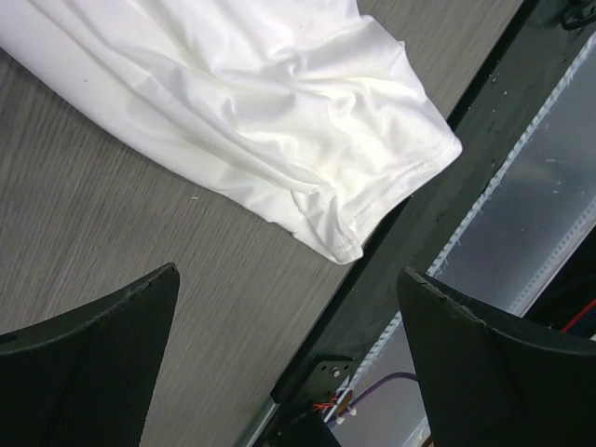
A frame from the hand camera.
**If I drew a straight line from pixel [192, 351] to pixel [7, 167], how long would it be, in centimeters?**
Estimated: 18.2 centimeters.

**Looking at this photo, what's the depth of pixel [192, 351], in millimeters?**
About 287 millimeters.

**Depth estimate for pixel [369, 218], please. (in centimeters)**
Roughly 30.1 centimeters from the viewpoint.

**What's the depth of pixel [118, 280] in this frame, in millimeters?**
Pixel [118, 280] sits about 222 millimeters away.

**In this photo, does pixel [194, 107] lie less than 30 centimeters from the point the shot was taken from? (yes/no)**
Yes.

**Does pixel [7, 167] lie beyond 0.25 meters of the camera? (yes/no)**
No.

